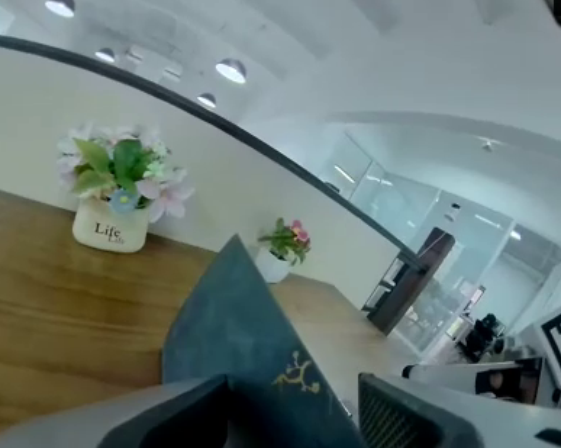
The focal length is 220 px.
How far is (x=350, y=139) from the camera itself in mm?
3748

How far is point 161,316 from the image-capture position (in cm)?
23.9

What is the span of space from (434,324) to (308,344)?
3210mm

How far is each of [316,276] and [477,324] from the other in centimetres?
391.0

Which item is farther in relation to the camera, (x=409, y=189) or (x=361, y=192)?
(x=361, y=192)

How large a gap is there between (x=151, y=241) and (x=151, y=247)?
0.084 ft

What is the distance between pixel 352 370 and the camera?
0.308 m

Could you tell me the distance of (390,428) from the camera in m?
0.060

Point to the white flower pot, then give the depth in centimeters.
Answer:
(110, 226), 29.7 centimeters

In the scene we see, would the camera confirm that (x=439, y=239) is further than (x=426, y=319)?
No

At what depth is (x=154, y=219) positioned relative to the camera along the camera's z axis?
0.276m

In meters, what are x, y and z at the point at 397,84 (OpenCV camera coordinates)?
(1.217, -1.561, 2.068)

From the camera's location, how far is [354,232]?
709 millimetres

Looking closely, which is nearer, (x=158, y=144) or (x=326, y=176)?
(x=158, y=144)

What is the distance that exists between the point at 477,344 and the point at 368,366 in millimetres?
4045

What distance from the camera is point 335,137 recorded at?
11.345 ft

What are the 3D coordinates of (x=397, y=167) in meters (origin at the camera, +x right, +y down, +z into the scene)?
(2.154, -1.124, 3.806)

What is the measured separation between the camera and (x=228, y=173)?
1.560ft
